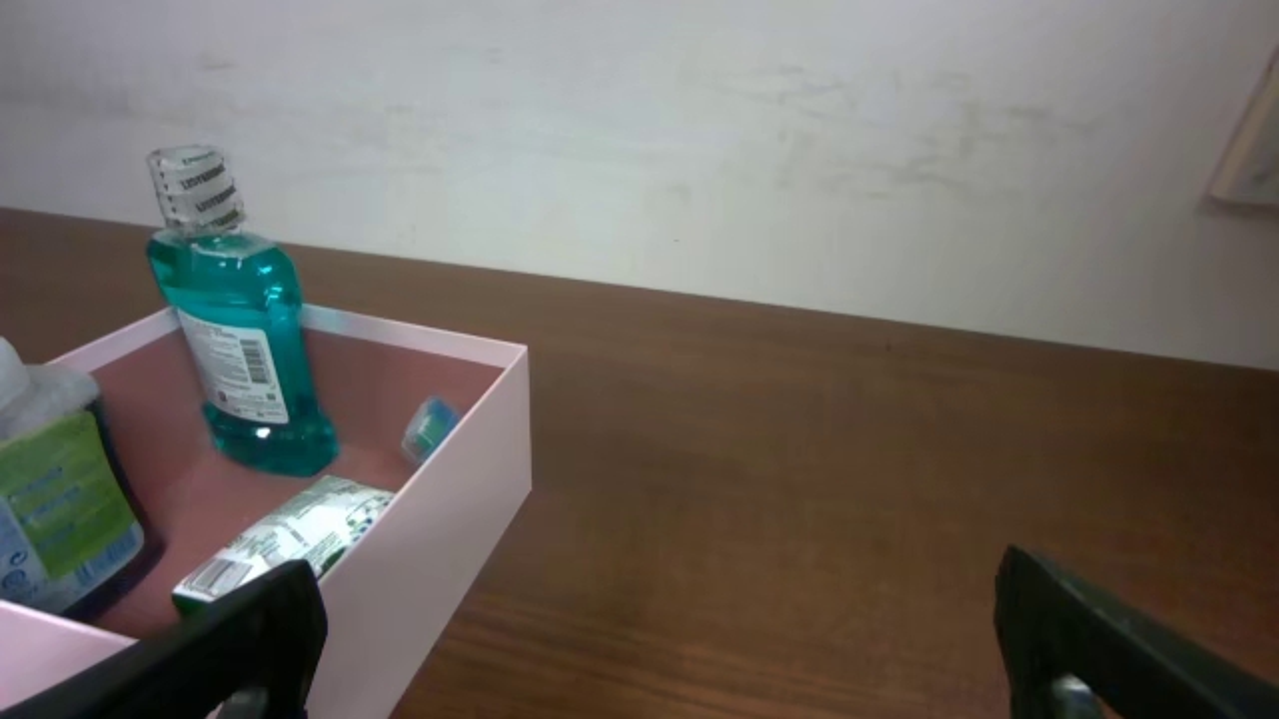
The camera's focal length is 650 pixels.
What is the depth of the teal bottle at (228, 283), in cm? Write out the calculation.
True size ≈ 17.4 cm
Endpoints: (180, 148), (296, 474)
Apparent size = sqrt((296 - 180)^2 + (474 - 148)^2) = 346 px
Depth = focal length * true size / apparent size = 650 * 17.4 / 346 = 32.7 cm
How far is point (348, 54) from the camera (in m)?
0.581
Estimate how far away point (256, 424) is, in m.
0.345
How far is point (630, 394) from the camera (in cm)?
46.7
